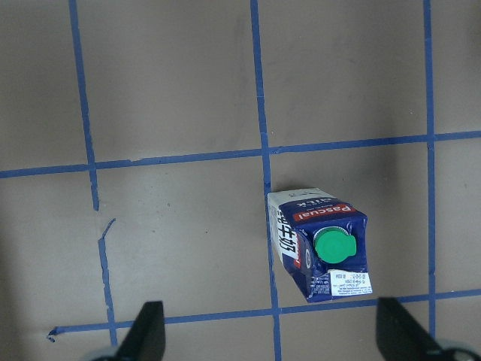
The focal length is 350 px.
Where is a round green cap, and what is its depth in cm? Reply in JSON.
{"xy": [334, 244], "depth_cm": 31.2}
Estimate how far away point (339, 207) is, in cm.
34.0
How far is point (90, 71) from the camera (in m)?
0.477
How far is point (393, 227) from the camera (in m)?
0.516
